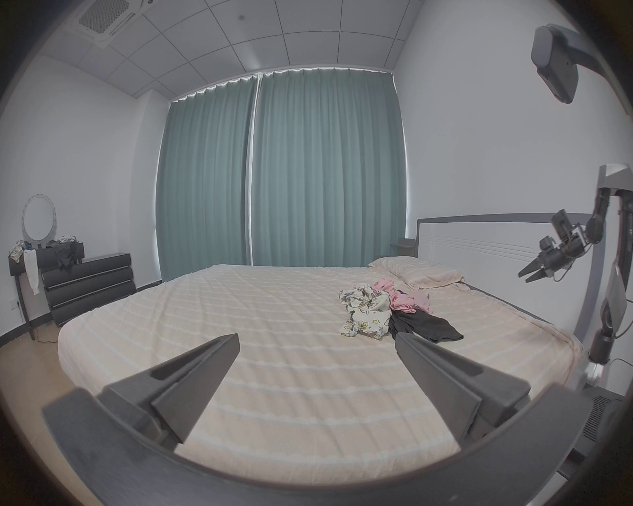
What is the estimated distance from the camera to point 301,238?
1.884 metres

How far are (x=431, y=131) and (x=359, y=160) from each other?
2.646 feet

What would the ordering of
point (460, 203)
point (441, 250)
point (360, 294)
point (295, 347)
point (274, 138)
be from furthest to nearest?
point (274, 138) > point (441, 250) > point (460, 203) > point (360, 294) > point (295, 347)

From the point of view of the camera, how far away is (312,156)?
68.72 inches

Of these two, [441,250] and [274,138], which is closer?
[441,250]

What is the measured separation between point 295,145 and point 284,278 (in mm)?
1495

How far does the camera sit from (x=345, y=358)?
422 mm

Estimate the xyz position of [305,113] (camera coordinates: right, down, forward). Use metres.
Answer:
(-0.127, -1.635, 1.667)

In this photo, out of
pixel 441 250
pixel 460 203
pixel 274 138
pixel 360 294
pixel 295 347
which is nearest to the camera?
pixel 295 347

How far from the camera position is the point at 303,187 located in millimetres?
1801

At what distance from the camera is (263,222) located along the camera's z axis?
1870 millimetres

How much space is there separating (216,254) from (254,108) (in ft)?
6.273

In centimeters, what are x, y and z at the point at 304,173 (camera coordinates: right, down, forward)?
(-13.0, -87.7, 177.7)

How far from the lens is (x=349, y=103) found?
1624mm

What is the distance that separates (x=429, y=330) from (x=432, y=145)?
1521 mm

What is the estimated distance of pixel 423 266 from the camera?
1.108m

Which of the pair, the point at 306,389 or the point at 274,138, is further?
the point at 274,138

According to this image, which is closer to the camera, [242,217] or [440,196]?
[440,196]

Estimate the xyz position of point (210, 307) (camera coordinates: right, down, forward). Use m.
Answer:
(-0.484, 0.253, 0.687)

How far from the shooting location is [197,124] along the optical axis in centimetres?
170.4

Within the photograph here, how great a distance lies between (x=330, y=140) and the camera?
170.8cm

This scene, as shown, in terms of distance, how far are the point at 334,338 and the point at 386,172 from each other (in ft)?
6.116

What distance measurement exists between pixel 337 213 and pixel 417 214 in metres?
0.838
